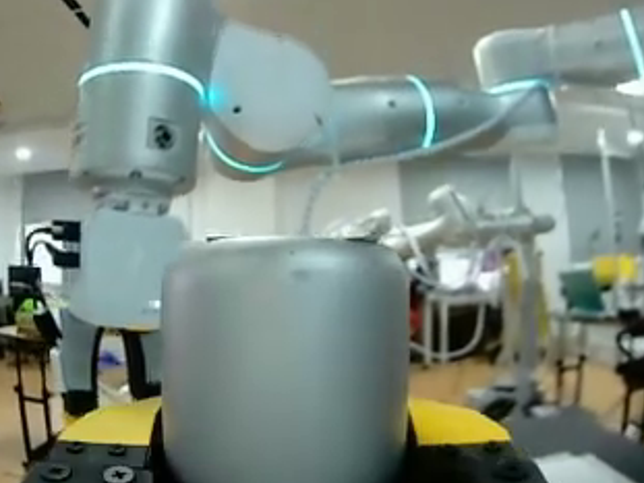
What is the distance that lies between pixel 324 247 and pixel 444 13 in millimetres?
3021

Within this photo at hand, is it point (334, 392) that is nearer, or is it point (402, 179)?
point (334, 392)

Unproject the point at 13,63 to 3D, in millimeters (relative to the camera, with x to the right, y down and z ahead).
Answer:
(-2308, -1317, 2498)

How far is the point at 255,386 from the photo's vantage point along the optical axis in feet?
0.234

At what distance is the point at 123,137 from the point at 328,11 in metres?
2.684

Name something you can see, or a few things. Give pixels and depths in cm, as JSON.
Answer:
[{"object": "upright probe", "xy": [282, 407], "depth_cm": 7.1}]

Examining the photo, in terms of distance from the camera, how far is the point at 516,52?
50.9cm

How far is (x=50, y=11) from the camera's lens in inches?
80.52

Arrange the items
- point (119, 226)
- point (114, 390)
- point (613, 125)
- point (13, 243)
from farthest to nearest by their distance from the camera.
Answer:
1. point (13, 243)
2. point (613, 125)
3. point (114, 390)
4. point (119, 226)

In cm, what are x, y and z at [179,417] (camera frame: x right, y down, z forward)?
(-2.7, 3.4, 7.6)

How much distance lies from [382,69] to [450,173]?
1799mm

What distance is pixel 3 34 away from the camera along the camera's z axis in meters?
2.111

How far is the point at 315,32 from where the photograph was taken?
278.3 centimetres

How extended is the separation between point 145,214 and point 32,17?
9.209 feet

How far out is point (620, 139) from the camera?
13.399 ft

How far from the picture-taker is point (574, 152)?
180.71 inches

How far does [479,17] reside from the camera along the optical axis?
8.488 feet

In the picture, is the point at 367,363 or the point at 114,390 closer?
the point at 367,363
